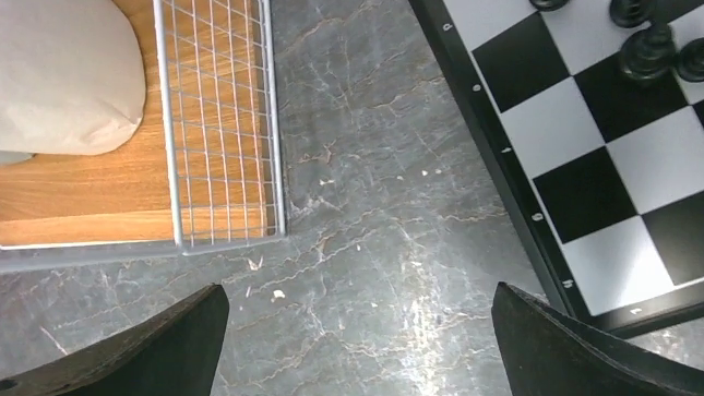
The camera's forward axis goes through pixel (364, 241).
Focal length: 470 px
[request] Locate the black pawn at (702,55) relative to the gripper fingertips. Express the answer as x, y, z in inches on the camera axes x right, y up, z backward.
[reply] (4.9, 3.3, -0.7)
